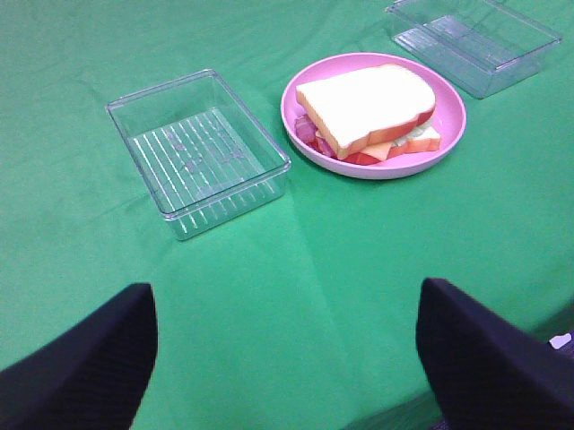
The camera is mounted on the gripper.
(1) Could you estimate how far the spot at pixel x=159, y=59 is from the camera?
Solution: Roughly 0.640 m
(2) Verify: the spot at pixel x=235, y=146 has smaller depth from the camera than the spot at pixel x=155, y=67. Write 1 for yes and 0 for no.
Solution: 1
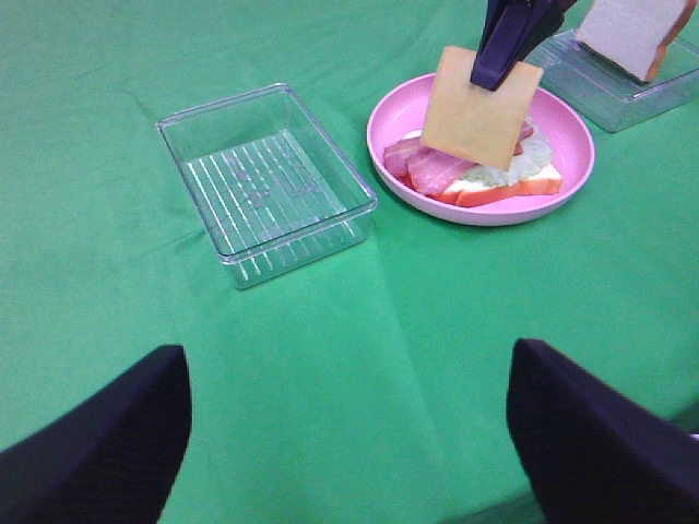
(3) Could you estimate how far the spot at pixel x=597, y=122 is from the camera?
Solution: Roughly 0.572 m
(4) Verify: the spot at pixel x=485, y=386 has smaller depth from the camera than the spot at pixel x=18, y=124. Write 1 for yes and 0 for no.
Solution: 1
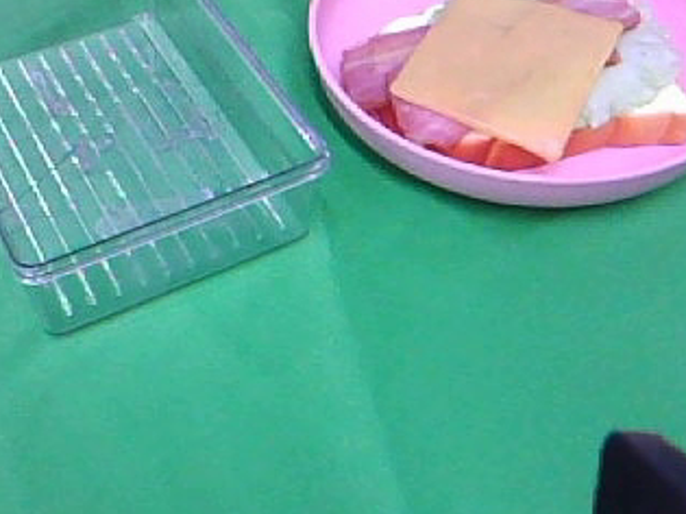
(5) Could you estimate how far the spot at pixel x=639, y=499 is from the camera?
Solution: Roughly 0.110 m
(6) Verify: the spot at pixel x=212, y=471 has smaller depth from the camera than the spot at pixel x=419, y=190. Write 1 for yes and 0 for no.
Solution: 1
